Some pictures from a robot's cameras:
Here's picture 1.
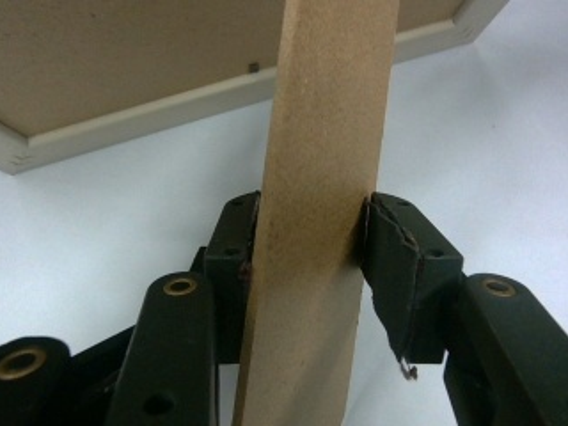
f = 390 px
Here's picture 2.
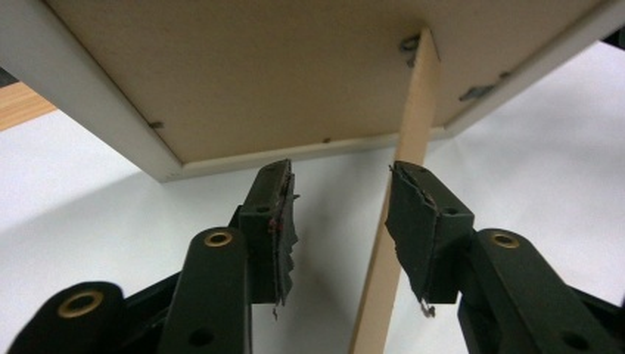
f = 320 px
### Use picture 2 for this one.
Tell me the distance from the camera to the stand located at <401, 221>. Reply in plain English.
Estimated at 9.1 centimeters.

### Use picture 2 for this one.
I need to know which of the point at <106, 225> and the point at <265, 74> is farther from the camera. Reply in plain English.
The point at <106, 225> is further.

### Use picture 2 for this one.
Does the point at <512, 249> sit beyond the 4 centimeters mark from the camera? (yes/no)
yes

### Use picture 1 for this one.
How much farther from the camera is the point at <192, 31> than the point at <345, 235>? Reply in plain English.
Something like 5.7 centimeters.

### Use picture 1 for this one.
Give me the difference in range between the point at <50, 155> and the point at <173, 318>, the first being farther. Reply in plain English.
It's 12.0 centimeters farther away.

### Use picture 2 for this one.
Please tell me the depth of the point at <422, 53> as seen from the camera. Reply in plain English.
The point at <422, 53> sits about 12.0 centimeters away.

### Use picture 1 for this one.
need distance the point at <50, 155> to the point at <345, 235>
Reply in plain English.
About 16.0 centimeters, straight-line.

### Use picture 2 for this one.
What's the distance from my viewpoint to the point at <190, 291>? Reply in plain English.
5.5 centimeters, roughly.

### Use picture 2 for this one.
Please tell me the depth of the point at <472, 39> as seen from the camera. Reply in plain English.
It's about 14.4 centimeters away.

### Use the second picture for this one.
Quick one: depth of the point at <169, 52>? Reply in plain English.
Maybe 11.7 centimeters.

